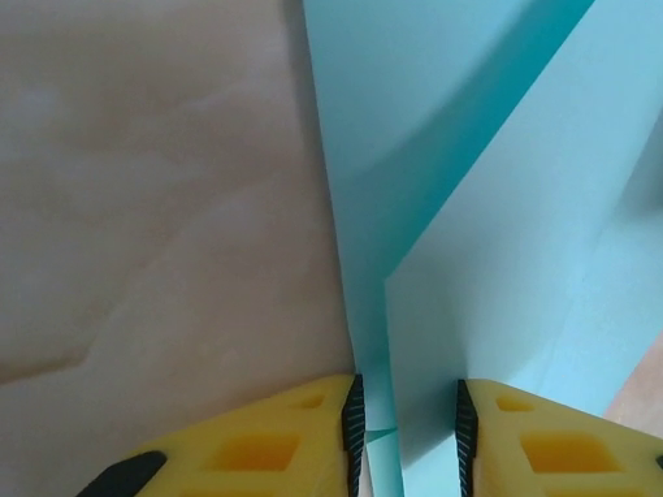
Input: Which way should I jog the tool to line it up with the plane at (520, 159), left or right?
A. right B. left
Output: A
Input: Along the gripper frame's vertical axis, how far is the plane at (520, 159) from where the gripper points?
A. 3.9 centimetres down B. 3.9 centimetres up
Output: B
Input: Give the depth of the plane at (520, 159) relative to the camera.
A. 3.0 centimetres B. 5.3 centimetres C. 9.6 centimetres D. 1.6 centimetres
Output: C
